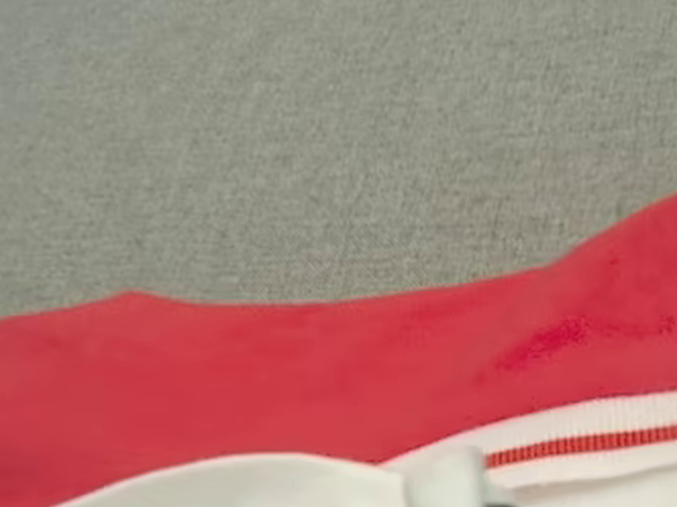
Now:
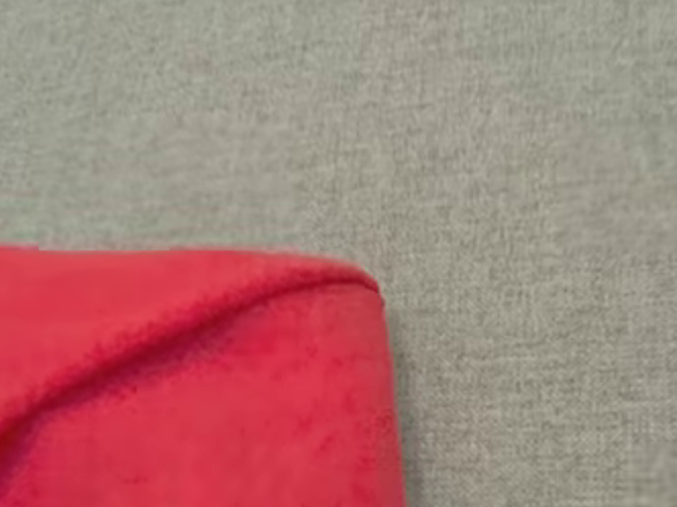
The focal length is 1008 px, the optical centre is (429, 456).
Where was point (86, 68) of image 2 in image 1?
[395, 44]
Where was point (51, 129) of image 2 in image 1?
[362, 93]
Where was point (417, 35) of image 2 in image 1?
out of view
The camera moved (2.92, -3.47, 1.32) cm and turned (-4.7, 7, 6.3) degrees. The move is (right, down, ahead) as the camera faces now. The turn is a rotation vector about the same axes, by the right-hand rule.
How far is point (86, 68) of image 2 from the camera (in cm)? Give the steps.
Match in image 1: (395, 44)
Lens distortion: small
Without the rotation = (395, 44) rotated by (4.7, -7, -6.3) degrees = (215, -49)
Parallax in x = 215 - 86 = 129 px
Pixels from centre = 215 - 429 = -214 px
Depth = (focal length * move right - pixels from centre * move ahead) / parallax = (1008 * 2.92 - (-214) * 1.32) / 129 = (2943.36 - (-282.48)) / 129 = 3225.84 / 129 = 25.0 cm
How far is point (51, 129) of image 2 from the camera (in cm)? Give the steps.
Match in image 1: (362, 93)
Lens distortion: small
Without the rotation = (362, 93) rotated by (4.7, -7, -6.3) degrees = (186, 6)
Parallax in x = 186 - 51 = 135 px
Pixels from centre = 186 - 429 = -243 px
Depth = (focal length * move right - pixels from centre * move ahead) / parallax = (1008 * 2.92 - (-243) * 1.32) / 135 = (2943.36 - (-320.76)) / 135 = 3264.12 / 135 = 24.2 cm
